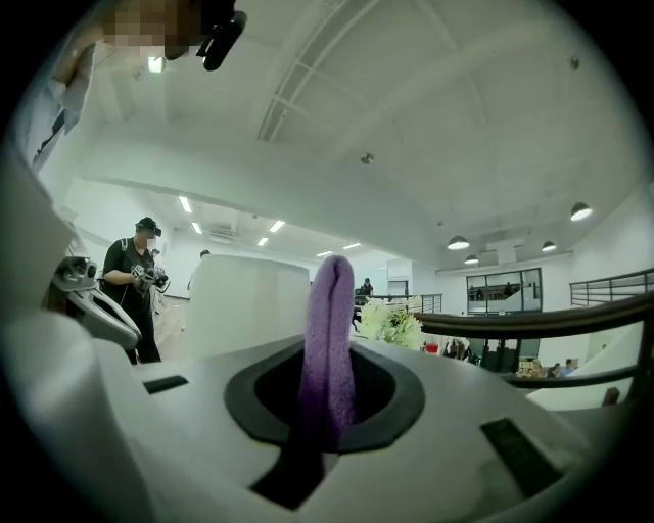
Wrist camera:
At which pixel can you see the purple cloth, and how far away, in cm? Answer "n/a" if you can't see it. x=329, y=336, 8 cm
